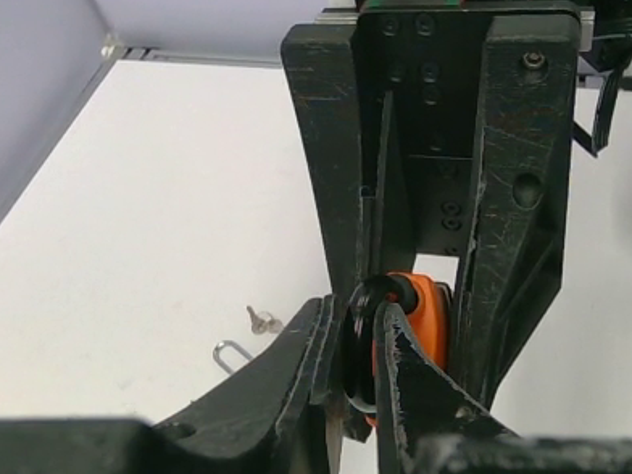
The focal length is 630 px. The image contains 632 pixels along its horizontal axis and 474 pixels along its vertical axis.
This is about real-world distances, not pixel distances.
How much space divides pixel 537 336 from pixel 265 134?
1.301 ft

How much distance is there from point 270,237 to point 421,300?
1.651ft

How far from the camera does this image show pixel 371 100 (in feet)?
0.601

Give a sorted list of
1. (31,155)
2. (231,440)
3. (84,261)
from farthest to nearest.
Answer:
(31,155)
(84,261)
(231,440)

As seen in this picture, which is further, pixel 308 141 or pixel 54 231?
pixel 54 231

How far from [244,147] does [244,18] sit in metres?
0.217

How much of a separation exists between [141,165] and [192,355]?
0.273 meters

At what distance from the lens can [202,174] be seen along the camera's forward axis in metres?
0.741

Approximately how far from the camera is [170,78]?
0.860 m

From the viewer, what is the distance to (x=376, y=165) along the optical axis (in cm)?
18.9

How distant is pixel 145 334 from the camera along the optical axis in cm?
62.3

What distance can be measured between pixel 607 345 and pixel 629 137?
261 mm

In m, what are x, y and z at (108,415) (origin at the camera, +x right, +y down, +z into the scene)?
(-0.182, 0.158, 0.576)

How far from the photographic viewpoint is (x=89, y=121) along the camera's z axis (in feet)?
2.731

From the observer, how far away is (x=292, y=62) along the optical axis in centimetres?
17.9

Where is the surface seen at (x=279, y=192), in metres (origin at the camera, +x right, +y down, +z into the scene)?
(-0.038, -0.049, 0.702)

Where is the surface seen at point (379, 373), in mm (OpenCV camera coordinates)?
(10, 21, 98)

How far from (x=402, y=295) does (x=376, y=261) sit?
25 millimetres

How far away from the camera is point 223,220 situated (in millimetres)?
694

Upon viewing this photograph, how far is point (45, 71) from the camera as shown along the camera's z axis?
84.3cm

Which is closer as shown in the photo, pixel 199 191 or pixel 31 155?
pixel 199 191

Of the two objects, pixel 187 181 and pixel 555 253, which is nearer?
pixel 555 253

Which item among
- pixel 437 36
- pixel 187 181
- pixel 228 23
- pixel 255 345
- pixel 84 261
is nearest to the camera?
pixel 437 36
